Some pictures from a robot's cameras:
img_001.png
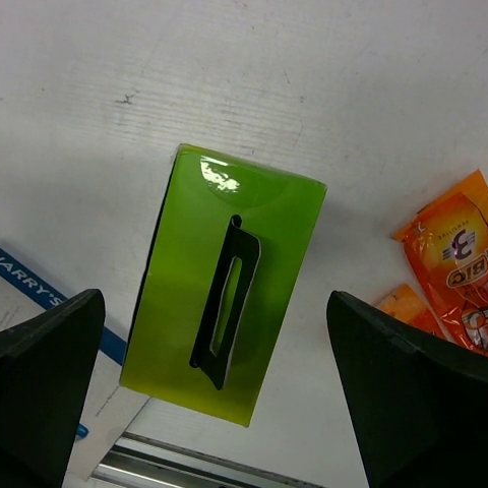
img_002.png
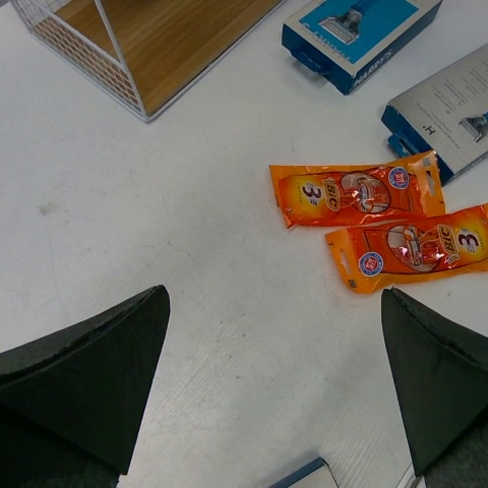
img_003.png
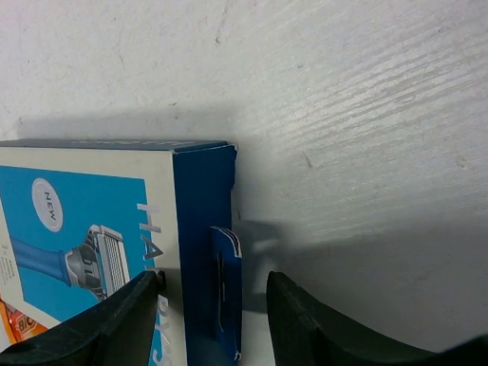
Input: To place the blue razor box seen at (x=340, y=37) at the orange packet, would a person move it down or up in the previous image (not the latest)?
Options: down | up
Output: down
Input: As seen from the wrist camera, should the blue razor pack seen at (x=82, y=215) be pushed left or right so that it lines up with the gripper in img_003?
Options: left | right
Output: right
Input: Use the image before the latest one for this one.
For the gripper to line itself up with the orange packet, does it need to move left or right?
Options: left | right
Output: right
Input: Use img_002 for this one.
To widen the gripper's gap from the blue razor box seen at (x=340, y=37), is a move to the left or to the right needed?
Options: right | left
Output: left
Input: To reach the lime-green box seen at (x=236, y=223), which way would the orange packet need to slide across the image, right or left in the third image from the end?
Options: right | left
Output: left
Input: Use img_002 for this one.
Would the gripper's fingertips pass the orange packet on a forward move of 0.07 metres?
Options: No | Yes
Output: No
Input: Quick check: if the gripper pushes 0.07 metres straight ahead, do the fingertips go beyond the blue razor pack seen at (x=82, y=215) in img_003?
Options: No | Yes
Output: Yes
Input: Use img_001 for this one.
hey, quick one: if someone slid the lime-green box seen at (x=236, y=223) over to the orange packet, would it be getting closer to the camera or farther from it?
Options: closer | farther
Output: farther
